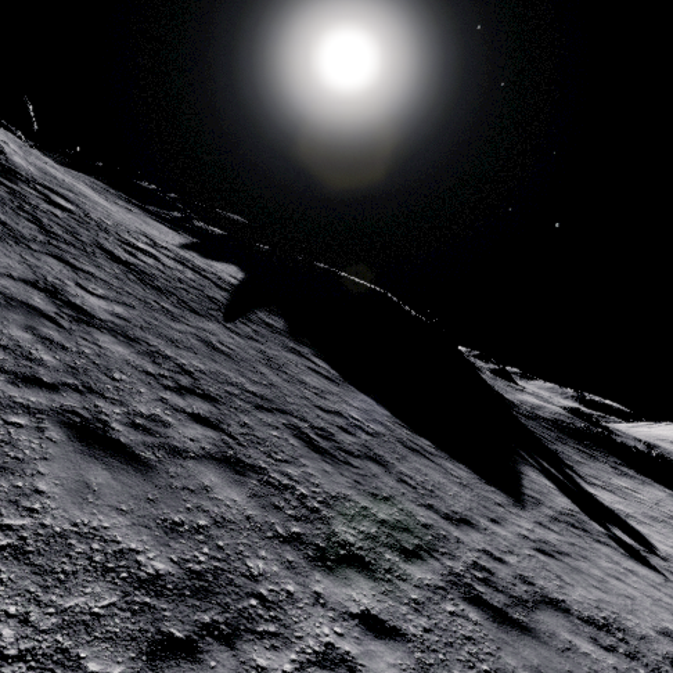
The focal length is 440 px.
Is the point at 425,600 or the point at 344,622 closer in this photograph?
the point at 344,622

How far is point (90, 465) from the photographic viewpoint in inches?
203

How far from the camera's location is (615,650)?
679cm

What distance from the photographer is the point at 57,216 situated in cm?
1609

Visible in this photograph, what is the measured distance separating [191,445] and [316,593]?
2810mm

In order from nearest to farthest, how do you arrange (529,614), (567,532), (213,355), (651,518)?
(529,614), (213,355), (567,532), (651,518)

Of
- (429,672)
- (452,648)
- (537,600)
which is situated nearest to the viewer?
(429,672)

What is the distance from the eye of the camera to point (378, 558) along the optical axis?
6252mm

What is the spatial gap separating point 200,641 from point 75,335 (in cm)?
608

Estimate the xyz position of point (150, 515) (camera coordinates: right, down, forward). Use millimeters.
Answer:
(-1988, 1935, 4888)

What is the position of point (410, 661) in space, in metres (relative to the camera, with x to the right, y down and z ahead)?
(0.79, 3.44, 4.64)

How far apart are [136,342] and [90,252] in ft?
20.9

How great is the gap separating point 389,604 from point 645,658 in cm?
509

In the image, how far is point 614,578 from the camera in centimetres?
994

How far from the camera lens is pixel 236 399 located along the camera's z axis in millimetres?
9093

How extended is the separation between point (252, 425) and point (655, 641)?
8339 millimetres

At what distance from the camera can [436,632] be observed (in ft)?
17.4

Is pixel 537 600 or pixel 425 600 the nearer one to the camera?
pixel 425 600

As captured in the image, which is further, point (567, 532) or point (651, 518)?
point (651, 518)

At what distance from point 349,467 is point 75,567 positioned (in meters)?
5.48

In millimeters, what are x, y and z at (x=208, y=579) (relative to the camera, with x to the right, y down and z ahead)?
(-1254, 2409, 4461)

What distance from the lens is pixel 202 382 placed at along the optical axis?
9021 mm

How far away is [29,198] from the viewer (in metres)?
16.5
